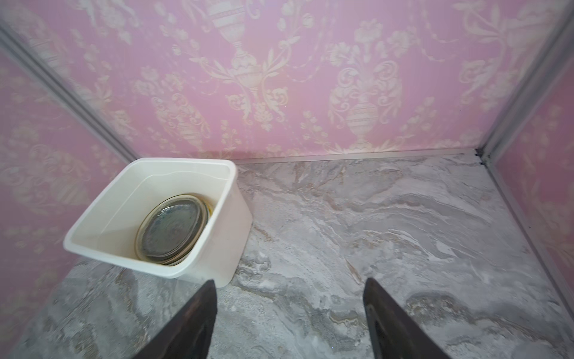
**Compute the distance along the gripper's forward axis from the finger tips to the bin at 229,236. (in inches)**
10.5 in

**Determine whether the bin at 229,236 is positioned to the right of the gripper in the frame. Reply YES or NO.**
NO

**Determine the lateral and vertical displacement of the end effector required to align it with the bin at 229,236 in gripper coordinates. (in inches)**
4.8 in left, then 8.5 in down

